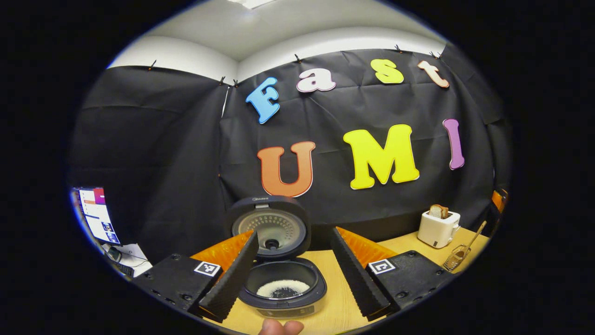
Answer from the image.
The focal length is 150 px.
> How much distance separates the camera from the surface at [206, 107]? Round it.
Approx. 77 centimetres.
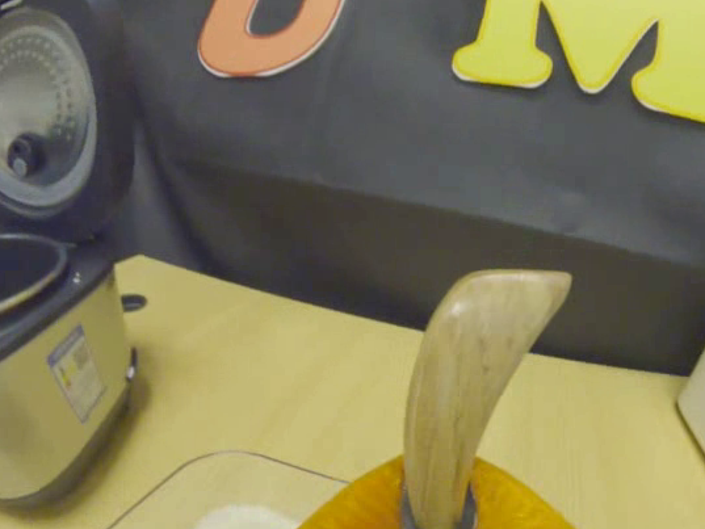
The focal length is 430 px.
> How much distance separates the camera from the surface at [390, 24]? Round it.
Approx. 53 centimetres.
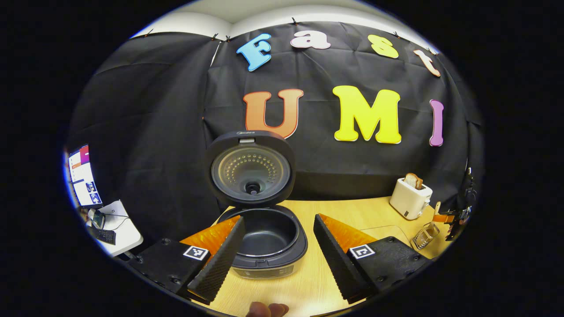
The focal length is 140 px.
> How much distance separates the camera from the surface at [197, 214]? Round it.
Approx. 72 centimetres.
